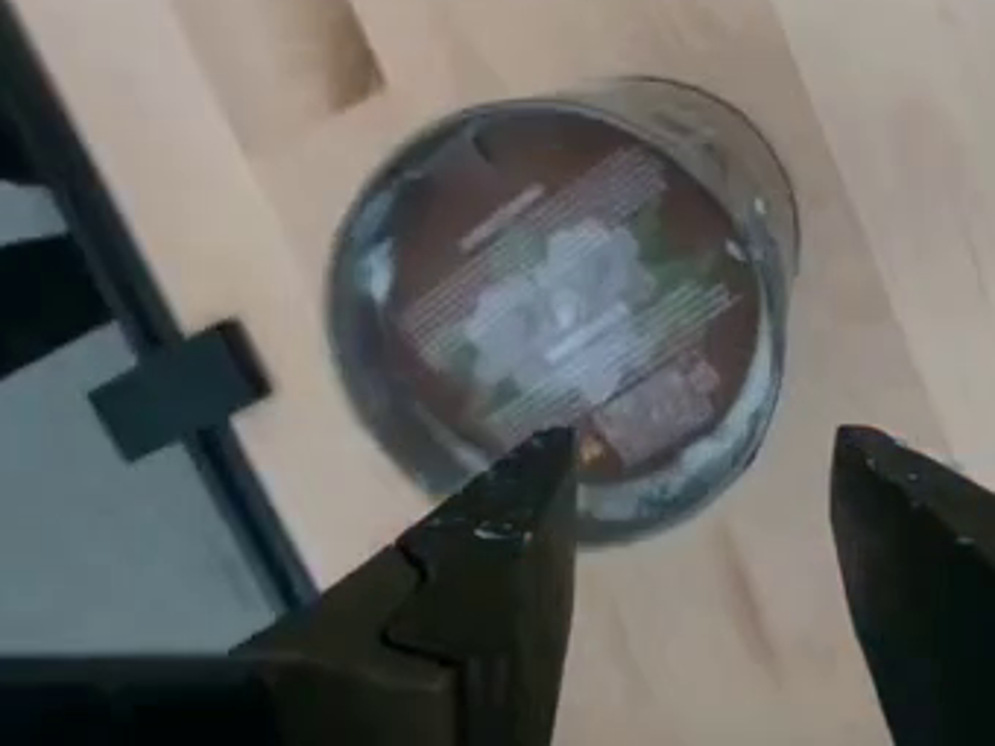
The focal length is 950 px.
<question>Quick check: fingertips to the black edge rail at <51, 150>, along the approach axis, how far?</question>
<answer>~18.5cm.</answer>
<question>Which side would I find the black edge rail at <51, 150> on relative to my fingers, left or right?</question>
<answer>Left.</answer>
